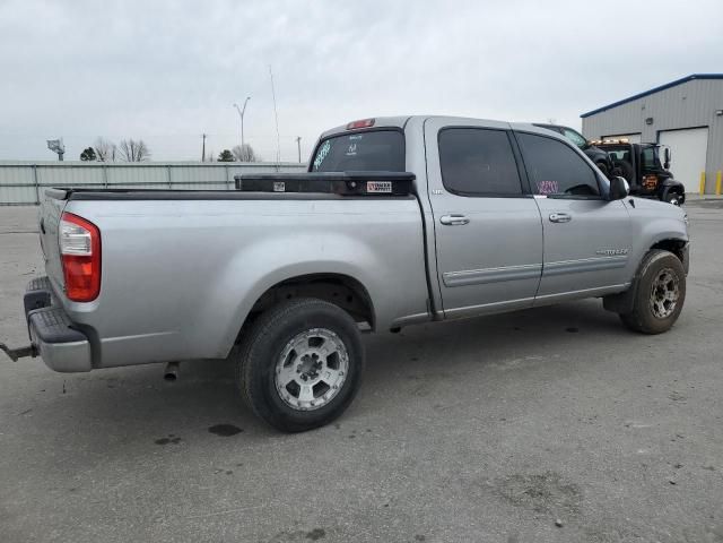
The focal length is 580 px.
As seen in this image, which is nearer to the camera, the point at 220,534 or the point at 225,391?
the point at 220,534

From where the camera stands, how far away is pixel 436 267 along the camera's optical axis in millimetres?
3787

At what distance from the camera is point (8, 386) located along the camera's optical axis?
13.7 ft

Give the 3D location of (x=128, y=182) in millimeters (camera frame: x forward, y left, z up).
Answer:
(30438, 12187, 4633)

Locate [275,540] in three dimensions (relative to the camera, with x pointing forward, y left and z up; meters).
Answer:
(2.41, 0.36, -1.11)

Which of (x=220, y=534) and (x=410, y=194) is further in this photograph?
(x=410, y=194)

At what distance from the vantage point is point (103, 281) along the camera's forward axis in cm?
274

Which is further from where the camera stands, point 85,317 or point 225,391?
point 225,391

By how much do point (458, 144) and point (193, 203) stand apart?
6.55 feet

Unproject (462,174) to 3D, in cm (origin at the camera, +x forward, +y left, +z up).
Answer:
(404, -70, 67)

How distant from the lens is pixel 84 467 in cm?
302

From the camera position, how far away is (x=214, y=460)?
10.1 ft

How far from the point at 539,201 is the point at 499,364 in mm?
1292

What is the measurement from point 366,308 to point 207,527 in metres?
1.69

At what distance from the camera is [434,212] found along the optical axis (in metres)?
3.77

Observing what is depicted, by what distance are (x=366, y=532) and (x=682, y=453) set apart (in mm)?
1787

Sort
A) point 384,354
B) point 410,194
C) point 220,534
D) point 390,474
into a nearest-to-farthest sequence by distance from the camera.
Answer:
point 220,534, point 390,474, point 410,194, point 384,354

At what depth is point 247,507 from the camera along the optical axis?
264 cm

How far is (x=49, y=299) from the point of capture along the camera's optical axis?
11.3 ft

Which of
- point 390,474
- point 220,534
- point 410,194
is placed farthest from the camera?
point 410,194

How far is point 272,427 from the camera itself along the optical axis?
10.8 feet

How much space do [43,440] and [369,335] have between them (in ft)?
9.50

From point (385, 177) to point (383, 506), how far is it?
191cm
